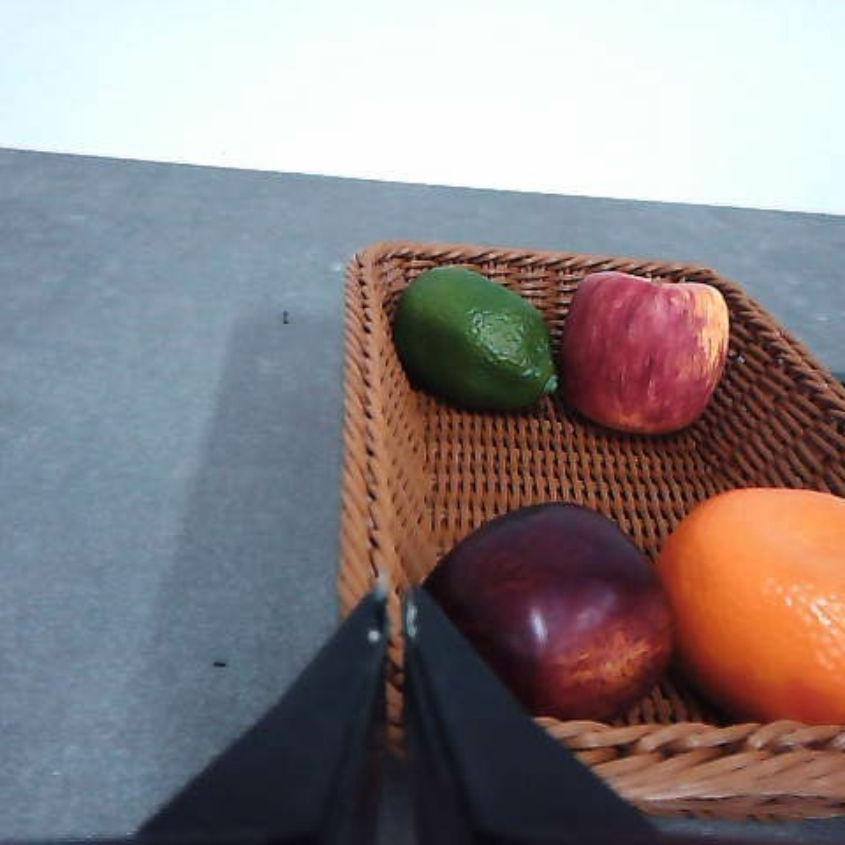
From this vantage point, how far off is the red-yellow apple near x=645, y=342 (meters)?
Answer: 0.332
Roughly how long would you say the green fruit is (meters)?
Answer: 0.080
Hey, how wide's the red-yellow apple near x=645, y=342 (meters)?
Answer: 0.069
